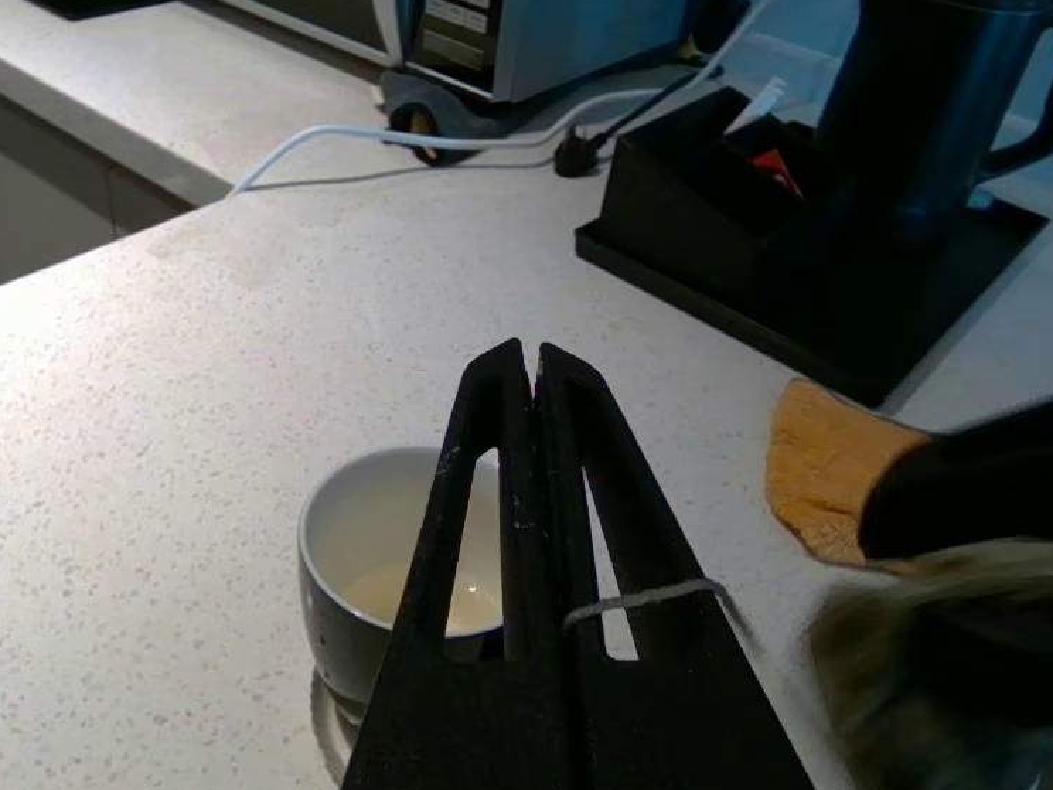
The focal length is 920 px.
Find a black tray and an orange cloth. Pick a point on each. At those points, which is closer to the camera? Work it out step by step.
Black tray: pixel (818, 315), depth ~ 62.0 cm
Orange cloth: pixel (825, 469), depth ~ 50.0 cm
Depths: 50.0 < 62.0
Closer: orange cloth
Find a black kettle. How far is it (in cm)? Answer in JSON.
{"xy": [937, 87], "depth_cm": 66.2}
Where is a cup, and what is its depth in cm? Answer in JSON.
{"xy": [378, 540], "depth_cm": 33.8}
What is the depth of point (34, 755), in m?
0.352
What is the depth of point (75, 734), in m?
0.360
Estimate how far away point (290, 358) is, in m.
0.548
